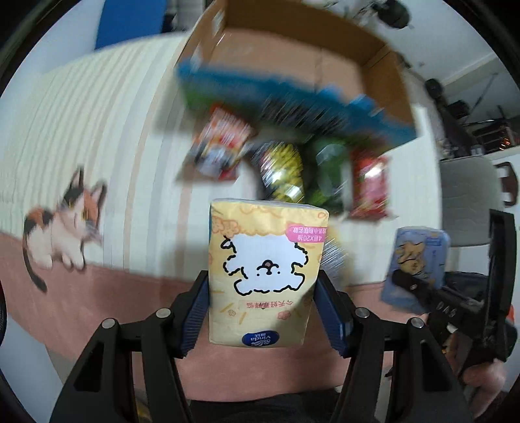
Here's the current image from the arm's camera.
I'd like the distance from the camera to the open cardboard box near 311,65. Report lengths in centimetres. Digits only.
29.4
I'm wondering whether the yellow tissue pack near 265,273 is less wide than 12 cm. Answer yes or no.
Yes.
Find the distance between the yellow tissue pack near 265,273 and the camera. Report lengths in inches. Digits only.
4.0
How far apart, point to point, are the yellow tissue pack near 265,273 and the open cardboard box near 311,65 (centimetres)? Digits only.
39.8
